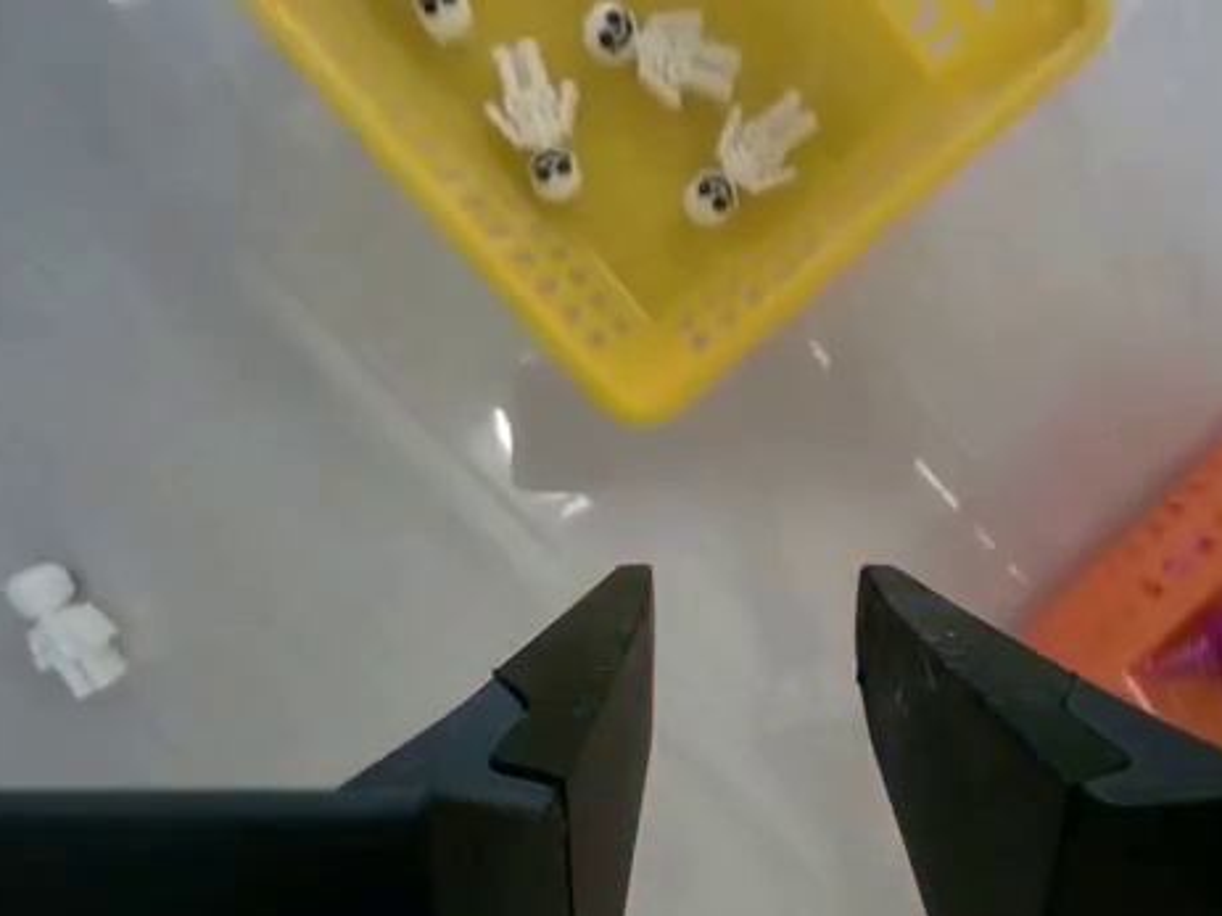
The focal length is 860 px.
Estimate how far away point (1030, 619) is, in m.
0.223
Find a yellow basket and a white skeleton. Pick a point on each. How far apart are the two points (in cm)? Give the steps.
Yellow basket: at (650, 294), depth ≈ 20.1 cm
White skeleton: at (531, 117), depth ≈ 18.9 cm
Difference in the image plane ≈ 4.5 cm
Depth difference = 20.1 − 18.9 = 1.2 cm
Total distance = √(difference in the image plane² + depth difference²) = √(4.5² + 1.2²) = 4.7 cm
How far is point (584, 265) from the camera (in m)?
0.197
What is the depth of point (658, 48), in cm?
18.5
